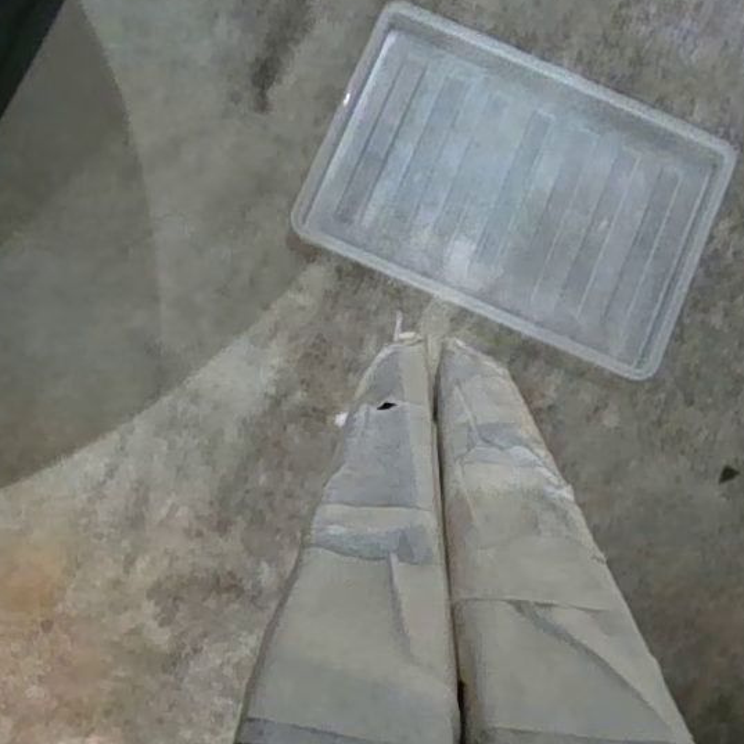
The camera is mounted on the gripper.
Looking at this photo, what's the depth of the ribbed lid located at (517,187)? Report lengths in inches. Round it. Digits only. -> 25
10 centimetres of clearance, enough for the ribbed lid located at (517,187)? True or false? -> false
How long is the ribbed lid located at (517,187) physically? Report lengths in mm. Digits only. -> 279
